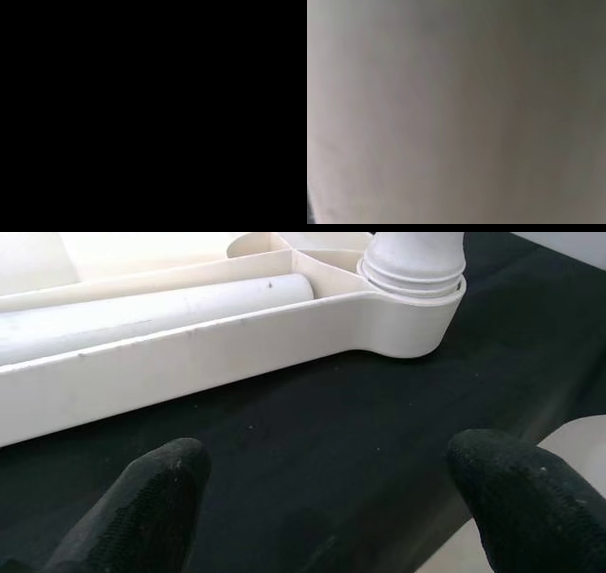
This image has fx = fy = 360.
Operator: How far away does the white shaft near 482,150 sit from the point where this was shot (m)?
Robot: 0.042m
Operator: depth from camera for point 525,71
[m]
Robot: 0.039m
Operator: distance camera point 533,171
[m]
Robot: 0.043m
